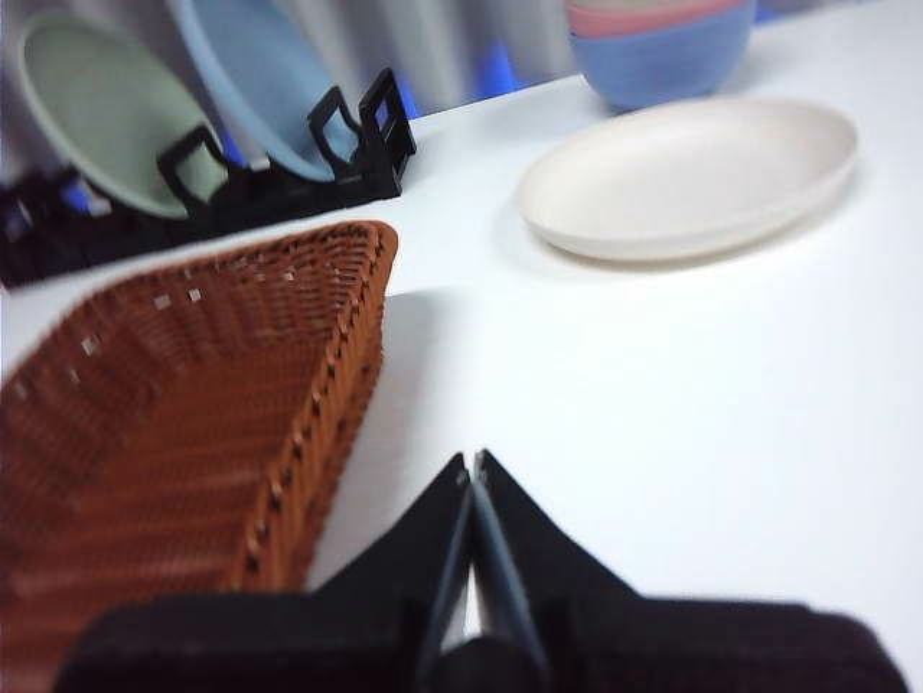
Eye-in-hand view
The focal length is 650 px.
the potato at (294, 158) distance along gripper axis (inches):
Not in frame
white oval plate pixel:
(691, 176)
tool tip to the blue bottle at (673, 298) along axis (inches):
Not in frame
lateral correction for the basket at (175, 419) (inches; positive means right):
-6.5
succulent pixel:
Not in the image
